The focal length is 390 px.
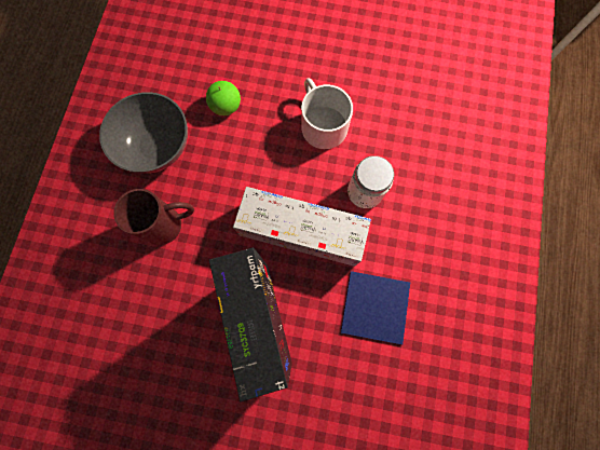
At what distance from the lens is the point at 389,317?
2.159 ft

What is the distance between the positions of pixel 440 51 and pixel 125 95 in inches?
24.53

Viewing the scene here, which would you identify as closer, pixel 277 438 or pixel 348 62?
pixel 277 438

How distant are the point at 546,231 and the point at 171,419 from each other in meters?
1.38

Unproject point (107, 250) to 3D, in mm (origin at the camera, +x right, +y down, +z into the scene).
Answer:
(-334, 45, 688)

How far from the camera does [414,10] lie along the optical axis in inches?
31.04

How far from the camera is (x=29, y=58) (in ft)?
5.12

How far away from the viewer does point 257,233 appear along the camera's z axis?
0.62m

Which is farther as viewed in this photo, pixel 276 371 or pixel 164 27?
pixel 164 27

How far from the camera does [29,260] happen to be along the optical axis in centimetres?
68.5

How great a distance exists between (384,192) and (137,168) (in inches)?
16.88

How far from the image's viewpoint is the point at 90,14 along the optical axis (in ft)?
5.26

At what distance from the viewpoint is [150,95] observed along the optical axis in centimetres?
68.8

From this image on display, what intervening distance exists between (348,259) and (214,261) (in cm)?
23.4

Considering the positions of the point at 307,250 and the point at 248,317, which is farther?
the point at 307,250

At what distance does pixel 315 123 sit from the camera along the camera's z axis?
73.2cm

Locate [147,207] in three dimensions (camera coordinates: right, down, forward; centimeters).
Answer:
(-26.2, -3.0, 67.9)
